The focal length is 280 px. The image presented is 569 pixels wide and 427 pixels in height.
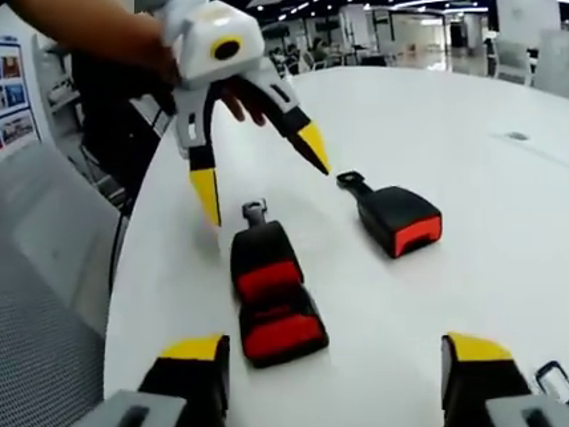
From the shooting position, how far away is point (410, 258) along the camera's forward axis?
0.650 ft

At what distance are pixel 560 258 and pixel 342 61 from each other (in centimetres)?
596.9

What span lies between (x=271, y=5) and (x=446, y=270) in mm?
7132

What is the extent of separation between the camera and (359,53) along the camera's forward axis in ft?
16.624

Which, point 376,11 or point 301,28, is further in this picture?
point 301,28

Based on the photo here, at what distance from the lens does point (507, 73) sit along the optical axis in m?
1.813

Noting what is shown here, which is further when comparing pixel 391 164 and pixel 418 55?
pixel 418 55

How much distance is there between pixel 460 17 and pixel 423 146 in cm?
636.0

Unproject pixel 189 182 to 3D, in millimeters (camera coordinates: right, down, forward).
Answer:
(-157, -50, 442)

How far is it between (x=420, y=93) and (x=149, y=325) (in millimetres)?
773

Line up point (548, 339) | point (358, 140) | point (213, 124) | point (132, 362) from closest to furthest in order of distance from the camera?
point (548, 339) < point (132, 362) < point (358, 140) < point (213, 124)

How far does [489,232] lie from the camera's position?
193 mm

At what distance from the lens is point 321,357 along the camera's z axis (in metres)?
0.152

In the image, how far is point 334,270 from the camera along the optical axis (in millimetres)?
210

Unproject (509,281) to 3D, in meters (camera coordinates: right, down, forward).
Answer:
(0.158, 0.049, 0.147)

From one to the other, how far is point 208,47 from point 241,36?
1.10 inches

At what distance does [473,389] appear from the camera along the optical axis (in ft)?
0.253

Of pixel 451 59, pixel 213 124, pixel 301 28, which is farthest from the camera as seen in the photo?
pixel 301 28

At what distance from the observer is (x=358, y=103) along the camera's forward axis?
657 mm

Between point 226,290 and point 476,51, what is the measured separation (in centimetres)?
628.7

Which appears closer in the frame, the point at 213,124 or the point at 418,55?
the point at 213,124

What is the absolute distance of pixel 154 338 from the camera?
19.1 cm

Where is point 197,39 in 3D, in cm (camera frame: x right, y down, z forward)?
(-7.2, -13.2, 17.9)
